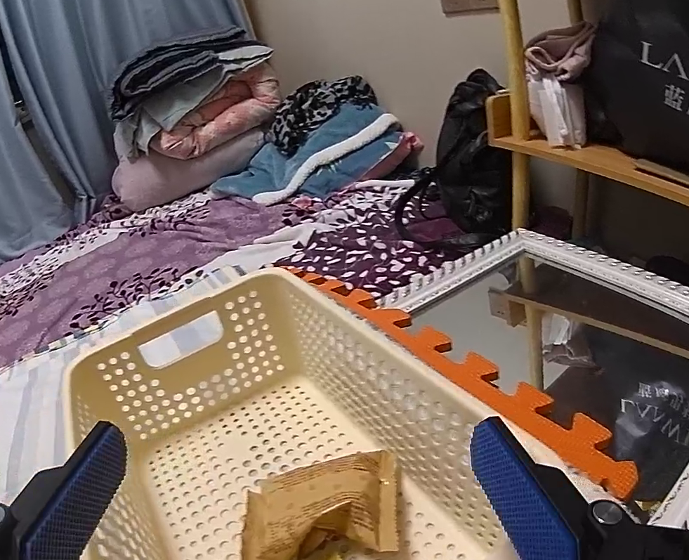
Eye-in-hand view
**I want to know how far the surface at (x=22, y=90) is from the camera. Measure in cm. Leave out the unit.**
110.2

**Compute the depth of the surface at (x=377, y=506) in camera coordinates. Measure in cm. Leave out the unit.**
21.8

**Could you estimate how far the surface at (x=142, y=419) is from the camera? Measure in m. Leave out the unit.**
0.319

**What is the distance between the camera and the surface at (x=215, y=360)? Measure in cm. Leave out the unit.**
34.0

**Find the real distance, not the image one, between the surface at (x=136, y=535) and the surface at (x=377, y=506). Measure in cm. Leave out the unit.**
14.4

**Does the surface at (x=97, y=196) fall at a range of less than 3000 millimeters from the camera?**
yep

